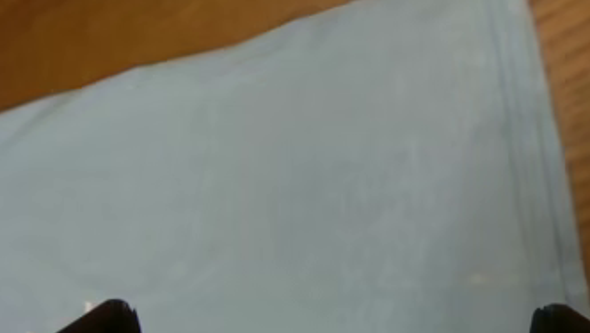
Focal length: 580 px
Question: depth from camera for pixel <496, 321>
(in centimeters) Use a full sentence.
Answer: In this image, the depth of pixel <496, 321> is roughly 27.0 cm.

Question: Do you think pixel <374, 218> or pixel <64, 138> is closer to the camera? Use a full sentence.
Answer: Of pixel <374, 218> and pixel <64, 138>, the camera is closer to pixel <374, 218>.

Question: I need to know which of pixel <498, 324> and pixel <199, 324> is farther from the camera. Use a full sentence.
Answer: Comparing pixel <199, 324> and pixel <498, 324>, the more distant object is pixel <199, 324>.

Question: What's the distance from my viewpoint to pixel <125, 6>? (in centimeters) Use a full sentence.
Answer: In camera coordinates, pixel <125, 6> has a depth of 33.9 cm.

Question: How far is pixel <276, 13> from me, looking through this camera? (in centimeters) Use a full sentence.
Answer: Pixel <276, 13> appears at a camera distance of 30.5 cm.

Question: How far is pixel <199, 324> to pixel <64, 138>? (in centimeters) Use a full sentence.
Answer: The estimated distance from pixel <64, 138> to pixel <199, 324> is 13.9 cm.

Question: Find the real distance, not the image one, between pixel <496, 321> and pixel <276, 13>. (in centimeters) Use a full sentence.
Answer: In the real scene, pixel <496, 321> and pixel <276, 13> are separated by 19.0 cm, point to point.

